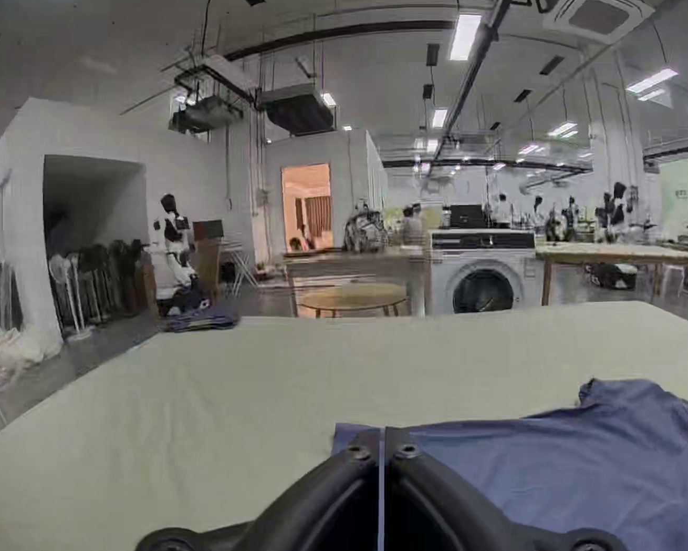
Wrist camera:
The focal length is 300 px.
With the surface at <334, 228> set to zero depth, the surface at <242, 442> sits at -6.19 meters.
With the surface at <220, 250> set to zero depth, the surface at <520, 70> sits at 0.83 meters.
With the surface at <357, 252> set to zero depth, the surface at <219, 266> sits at 3.47 meters.
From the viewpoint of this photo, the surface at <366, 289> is 2.13 meters away.
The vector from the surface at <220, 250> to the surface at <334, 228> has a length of 2.56 meters.
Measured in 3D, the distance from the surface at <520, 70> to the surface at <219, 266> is 8.85 meters.
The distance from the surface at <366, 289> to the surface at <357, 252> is 0.42 meters.
